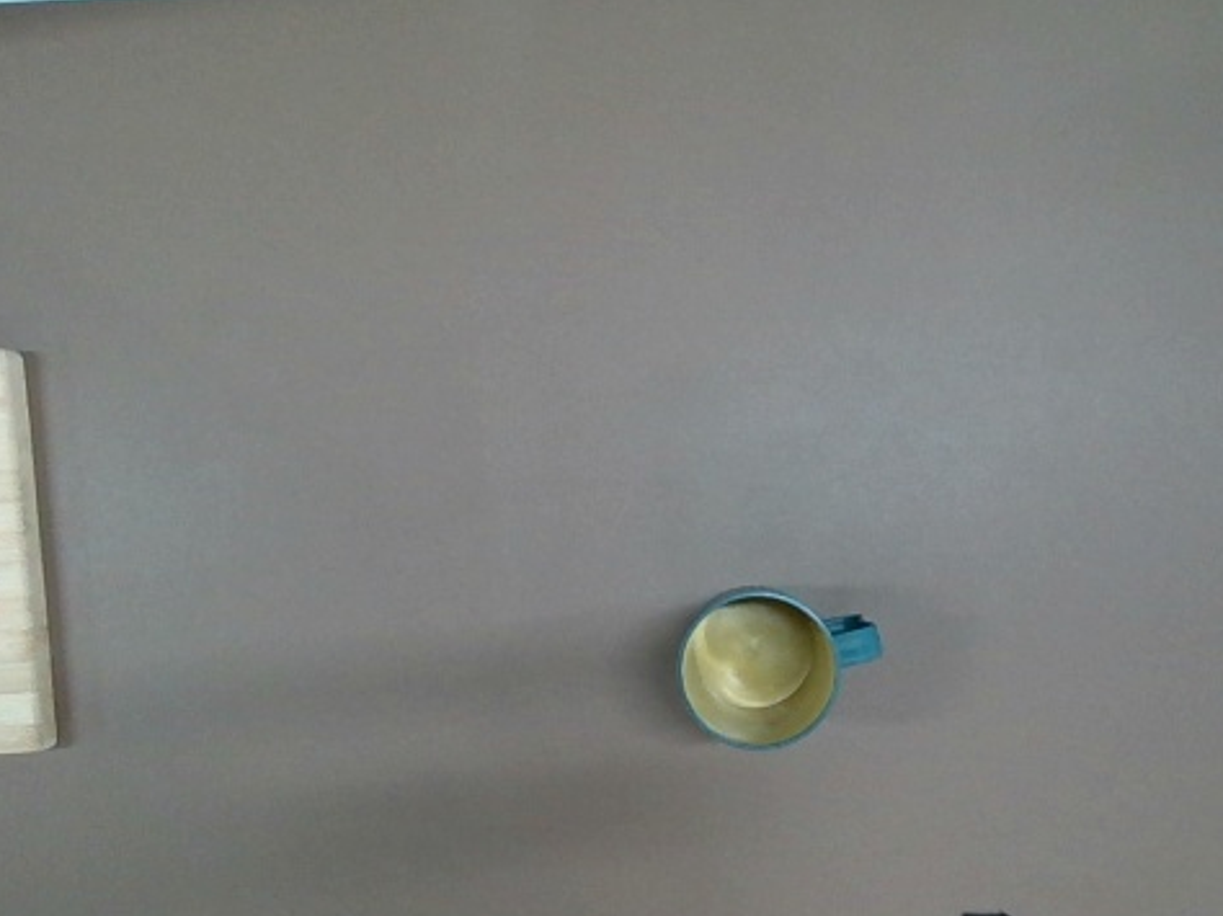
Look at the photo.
### Looking at the cup, how wide is it, in millimeters? Return JSON.
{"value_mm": 91}

### Distance of the cup from the lens, in millimeters? Return JSON.
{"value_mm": 599}

